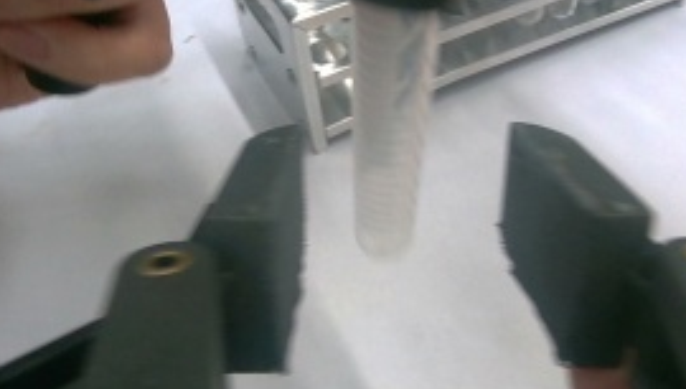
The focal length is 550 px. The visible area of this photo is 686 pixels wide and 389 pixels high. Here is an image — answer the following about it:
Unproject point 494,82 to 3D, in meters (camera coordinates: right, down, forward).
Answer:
(0.080, -0.059, 0.285)

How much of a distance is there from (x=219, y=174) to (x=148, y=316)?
0.203 m

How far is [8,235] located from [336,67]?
163 millimetres

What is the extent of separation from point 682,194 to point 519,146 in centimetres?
17.3

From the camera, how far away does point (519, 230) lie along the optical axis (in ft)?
0.322

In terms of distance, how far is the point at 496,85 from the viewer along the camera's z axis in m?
0.284

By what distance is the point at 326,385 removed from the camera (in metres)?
0.192

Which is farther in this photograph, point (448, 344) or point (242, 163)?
point (448, 344)

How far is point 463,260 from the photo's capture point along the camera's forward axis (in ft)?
0.715

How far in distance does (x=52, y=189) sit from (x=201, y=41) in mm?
125

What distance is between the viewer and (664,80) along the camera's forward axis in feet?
0.901

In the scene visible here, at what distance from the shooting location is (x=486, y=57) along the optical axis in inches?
10.74

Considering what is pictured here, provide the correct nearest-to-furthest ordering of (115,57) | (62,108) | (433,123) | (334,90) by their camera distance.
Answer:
(115,57) → (334,90) → (433,123) → (62,108)

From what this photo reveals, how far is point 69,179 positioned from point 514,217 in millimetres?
235

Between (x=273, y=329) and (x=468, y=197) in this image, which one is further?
(x=468, y=197)

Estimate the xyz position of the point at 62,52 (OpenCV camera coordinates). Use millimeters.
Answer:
(-74, -38, 147)

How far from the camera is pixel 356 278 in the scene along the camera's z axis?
21.8 centimetres

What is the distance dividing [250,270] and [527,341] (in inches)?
5.65

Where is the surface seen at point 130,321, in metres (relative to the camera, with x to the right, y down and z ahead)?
(-0.024, 0.014, 0.063)

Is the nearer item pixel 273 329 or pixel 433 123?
pixel 273 329

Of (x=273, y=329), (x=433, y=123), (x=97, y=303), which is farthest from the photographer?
(x=433, y=123)

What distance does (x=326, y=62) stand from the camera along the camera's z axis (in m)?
0.238

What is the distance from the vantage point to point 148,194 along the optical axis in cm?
25.8
